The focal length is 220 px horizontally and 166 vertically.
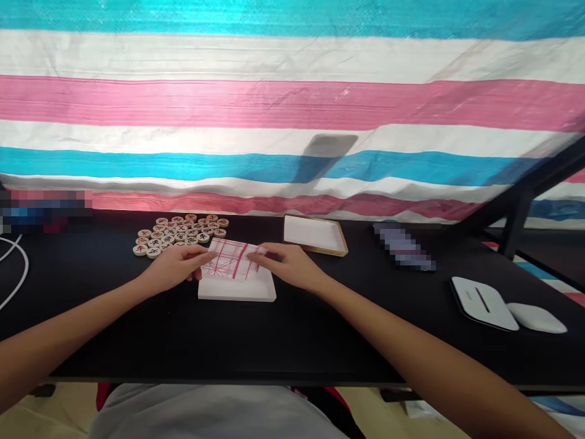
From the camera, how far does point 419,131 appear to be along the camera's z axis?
1.519 ft

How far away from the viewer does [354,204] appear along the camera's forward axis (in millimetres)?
615

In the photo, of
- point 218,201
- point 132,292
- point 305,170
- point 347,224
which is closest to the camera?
point 132,292

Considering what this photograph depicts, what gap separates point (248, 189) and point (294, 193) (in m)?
0.101

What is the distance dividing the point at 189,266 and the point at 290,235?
24.6cm

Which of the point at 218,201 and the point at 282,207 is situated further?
the point at 282,207

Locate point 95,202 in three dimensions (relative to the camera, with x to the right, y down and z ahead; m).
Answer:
(-0.444, -0.054, 0.400)

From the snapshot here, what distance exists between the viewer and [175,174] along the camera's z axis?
379 millimetres

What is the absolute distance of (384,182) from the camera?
560 mm

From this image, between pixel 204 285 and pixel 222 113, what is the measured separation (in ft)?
1.097

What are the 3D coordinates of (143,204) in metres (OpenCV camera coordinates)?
(-0.339, -0.049, 0.443)

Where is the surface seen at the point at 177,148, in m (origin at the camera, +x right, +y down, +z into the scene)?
(-0.181, -0.157, 0.328)

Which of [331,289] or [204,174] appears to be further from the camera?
[204,174]

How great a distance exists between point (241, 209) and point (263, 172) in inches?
5.55

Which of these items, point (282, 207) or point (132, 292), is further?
point (282, 207)

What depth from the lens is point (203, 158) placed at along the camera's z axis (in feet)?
1.190

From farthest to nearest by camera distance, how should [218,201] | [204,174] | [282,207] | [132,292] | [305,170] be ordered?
1. [282,207]
2. [218,201]
3. [305,170]
4. [204,174]
5. [132,292]

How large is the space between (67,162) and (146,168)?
0.146m

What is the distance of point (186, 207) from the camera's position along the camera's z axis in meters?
0.487

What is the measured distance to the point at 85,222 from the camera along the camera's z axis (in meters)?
0.383

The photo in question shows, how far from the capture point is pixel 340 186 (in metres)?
0.534

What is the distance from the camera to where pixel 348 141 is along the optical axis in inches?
16.15

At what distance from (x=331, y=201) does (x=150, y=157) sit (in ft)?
1.303
